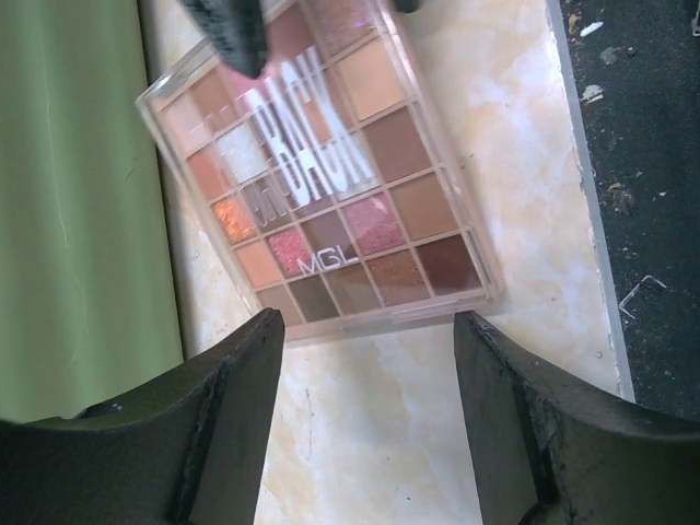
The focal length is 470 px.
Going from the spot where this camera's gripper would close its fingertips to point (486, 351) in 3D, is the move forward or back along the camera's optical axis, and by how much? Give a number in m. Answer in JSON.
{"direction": "back", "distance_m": 0.038}

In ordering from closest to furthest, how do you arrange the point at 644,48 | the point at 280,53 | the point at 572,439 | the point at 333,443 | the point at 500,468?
the point at 572,439, the point at 500,468, the point at 644,48, the point at 280,53, the point at 333,443

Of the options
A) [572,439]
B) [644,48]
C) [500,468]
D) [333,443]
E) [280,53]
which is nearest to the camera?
[572,439]

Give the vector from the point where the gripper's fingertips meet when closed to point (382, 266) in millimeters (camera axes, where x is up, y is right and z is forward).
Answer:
(18, 5, 10)

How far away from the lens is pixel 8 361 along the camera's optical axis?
178mm

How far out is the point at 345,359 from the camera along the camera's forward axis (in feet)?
0.601

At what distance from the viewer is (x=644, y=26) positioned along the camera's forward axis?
0.124 m

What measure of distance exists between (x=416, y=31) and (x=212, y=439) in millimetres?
132

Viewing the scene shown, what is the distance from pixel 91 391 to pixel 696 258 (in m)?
0.223

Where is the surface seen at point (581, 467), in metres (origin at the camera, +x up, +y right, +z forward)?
(-0.028, 0.031, 0.062)

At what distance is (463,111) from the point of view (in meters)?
0.143

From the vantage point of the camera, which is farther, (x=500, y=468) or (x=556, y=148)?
(x=556, y=148)

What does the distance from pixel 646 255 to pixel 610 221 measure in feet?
0.045

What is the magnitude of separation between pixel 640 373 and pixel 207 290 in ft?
0.605

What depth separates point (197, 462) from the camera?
3.07 inches

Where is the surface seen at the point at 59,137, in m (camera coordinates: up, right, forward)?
(0.051, -0.119, 0.196)

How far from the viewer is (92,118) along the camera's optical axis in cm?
20.7

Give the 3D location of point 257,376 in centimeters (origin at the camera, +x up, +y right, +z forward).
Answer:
(-2.8, -2.3, 11.8)

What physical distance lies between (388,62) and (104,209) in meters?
0.144

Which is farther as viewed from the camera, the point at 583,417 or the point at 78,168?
the point at 78,168

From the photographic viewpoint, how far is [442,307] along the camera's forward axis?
153mm

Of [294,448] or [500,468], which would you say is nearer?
[500,468]

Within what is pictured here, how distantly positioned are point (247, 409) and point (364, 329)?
0.238ft

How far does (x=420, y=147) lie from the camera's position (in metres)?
0.139

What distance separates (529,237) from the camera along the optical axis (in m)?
0.135

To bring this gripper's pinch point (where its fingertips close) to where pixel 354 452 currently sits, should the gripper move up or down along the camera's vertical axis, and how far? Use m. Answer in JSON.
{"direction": "down", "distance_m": 0.055}

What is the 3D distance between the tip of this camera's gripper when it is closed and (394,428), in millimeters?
49
